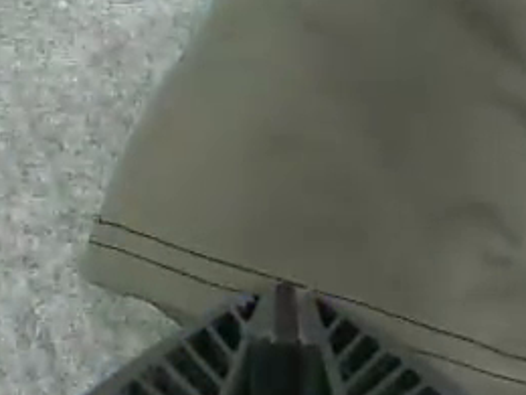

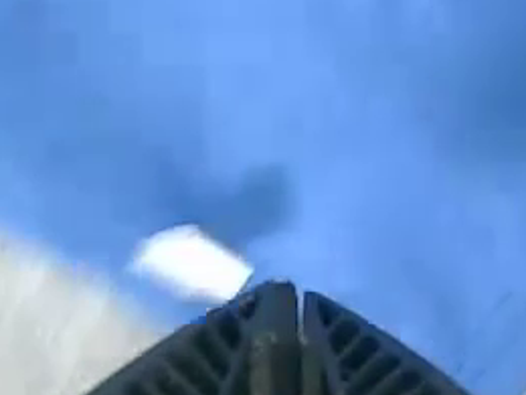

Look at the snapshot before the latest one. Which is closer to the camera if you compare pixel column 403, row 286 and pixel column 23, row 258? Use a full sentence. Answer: Of the two, pixel column 403, row 286 and pixel column 23, row 258, the one nearest the camera is pixel column 403, row 286.
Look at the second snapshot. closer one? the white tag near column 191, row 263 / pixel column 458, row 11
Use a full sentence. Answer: Looking at the white tag near column 191, row 263 and pixel column 458, row 11, the camera sits closer to pixel column 458, row 11.
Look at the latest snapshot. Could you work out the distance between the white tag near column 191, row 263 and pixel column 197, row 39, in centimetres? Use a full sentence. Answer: Measured point to point, the white tag near column 191, row 263 and pixel column 197, row 39 are 5.0 centimeters apart.
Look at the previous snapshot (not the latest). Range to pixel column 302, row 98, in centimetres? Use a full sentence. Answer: Pixel column 302, row 98 has a depth from the camera of 28.5 centimeters.
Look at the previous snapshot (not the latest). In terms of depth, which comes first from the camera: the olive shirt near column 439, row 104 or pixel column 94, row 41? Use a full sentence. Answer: Checking the olive shirt near column 439, row 104 against pixel column 94, row 41, the one with less depth is the olive shirt near column 439, row 104.
